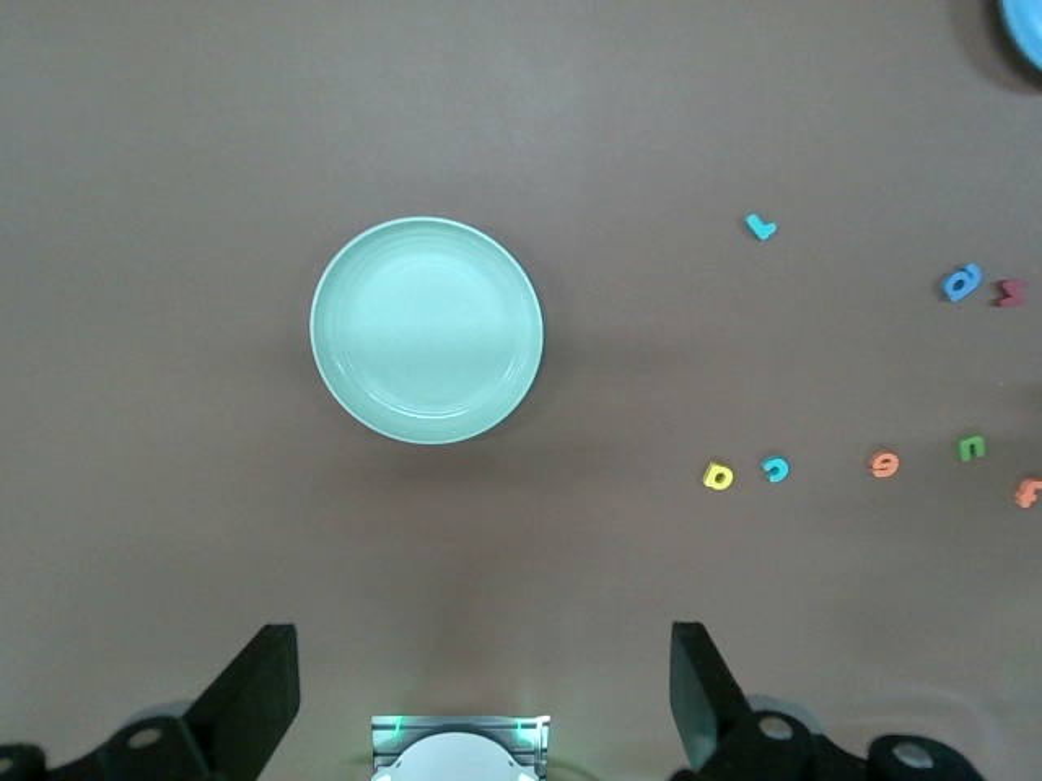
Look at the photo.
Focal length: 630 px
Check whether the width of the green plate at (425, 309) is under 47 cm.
Yes
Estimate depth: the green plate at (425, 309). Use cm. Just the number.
55.4
